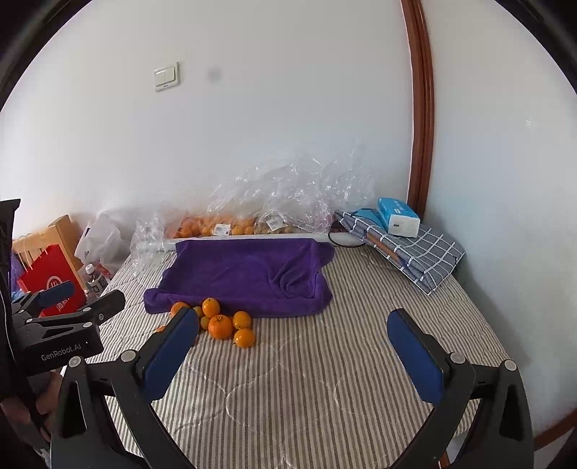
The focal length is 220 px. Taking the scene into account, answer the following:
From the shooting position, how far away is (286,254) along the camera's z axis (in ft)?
1.73

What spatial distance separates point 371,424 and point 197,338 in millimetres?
309

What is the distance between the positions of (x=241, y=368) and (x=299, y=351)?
0.311ft

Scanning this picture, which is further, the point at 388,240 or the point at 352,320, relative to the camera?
the point at 388,240

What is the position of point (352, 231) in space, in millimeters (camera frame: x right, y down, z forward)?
(151, -36, 552)

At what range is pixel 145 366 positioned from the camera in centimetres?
6.1

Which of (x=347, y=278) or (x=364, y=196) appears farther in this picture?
(x=364, y=196)

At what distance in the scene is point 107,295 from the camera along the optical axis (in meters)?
0.13

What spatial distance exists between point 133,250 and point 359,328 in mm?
574

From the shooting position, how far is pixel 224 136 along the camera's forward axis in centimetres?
58.3

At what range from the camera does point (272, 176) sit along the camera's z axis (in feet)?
2.07

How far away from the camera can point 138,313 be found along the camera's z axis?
0.38 meters

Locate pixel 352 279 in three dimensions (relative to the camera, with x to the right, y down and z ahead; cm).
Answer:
(12.7, 7.2, 46.2)

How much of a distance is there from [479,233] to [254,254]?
0.59m

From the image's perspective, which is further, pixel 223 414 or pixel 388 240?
pixel 388 240

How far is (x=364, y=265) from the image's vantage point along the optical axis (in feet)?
1.65

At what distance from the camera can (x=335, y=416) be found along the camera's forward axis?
226 millimetres

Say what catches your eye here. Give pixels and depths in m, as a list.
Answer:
- oranges (220,325): 0.329 m
